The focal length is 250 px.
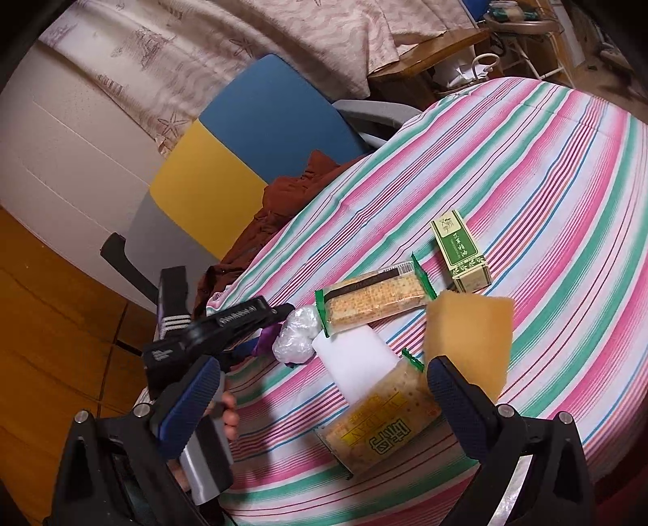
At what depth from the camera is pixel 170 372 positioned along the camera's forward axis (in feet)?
0.500

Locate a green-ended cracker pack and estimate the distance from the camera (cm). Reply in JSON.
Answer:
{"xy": [377, 300], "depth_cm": 21.2}

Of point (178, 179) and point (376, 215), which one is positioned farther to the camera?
point (178, 179)

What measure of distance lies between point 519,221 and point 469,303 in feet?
0.393

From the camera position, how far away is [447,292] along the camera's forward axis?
14.4cm

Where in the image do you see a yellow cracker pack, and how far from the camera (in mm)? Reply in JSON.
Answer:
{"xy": [381, 425], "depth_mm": 154}

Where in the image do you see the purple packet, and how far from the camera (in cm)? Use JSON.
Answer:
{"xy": [267, 336], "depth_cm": 30.8}

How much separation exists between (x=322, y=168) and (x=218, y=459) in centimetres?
68.0

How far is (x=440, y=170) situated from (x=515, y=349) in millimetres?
231

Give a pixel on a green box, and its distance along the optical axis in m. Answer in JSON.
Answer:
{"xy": [460, 251], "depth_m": 0.175}

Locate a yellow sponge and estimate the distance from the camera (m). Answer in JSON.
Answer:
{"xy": [470, 336], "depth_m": 0.129}

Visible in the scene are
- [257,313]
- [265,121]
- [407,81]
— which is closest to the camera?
[257,313]

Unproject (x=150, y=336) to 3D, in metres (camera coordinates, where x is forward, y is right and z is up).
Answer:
(1.301, -1.111, -0.342)

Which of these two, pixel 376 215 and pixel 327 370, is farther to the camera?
pixel 376 215

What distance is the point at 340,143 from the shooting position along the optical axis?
0.793 meters

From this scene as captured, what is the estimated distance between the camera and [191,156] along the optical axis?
0.759 m

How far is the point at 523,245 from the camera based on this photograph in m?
0.162

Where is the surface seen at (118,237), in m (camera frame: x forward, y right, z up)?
(1.008, -1.117, 0.255)

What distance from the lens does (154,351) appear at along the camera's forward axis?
0.501ft

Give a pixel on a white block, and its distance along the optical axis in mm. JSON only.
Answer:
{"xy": [357, 360], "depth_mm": 207}

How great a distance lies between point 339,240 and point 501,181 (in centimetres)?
22.1

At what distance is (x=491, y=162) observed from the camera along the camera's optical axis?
0.713ft

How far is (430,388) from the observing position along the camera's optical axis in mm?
104
